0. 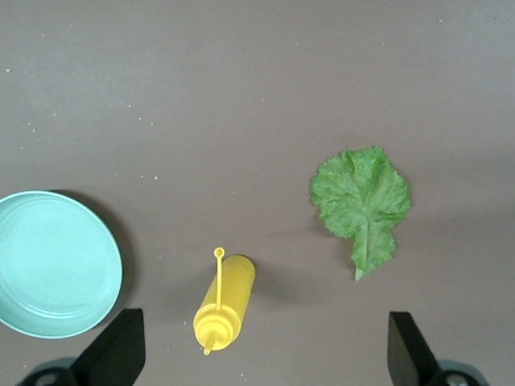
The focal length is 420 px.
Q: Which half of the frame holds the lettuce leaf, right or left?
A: right
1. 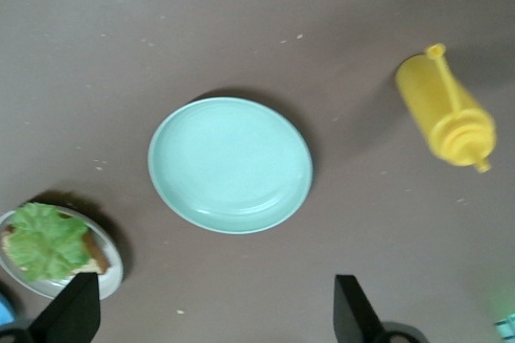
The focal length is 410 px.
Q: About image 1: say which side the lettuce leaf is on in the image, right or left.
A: left
